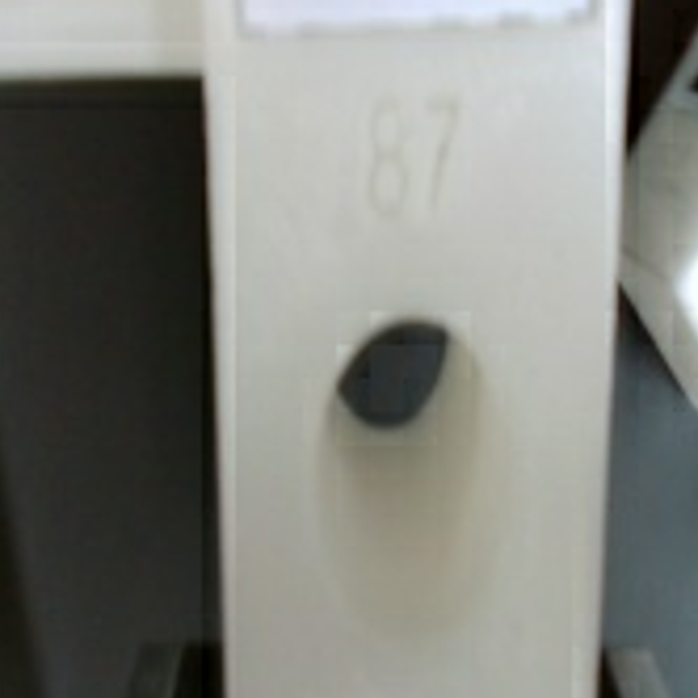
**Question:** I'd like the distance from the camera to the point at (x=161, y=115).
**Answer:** 0.123m.

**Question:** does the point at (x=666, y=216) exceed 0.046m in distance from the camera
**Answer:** Yep.

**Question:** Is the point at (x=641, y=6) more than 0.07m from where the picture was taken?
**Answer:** Yep.

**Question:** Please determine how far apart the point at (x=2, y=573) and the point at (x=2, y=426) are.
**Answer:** 0.018m.

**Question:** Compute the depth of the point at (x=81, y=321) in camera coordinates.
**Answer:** 0.129m.

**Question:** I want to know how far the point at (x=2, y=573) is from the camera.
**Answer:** 0.136m.

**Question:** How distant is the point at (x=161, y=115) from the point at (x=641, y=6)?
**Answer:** 0.089m.

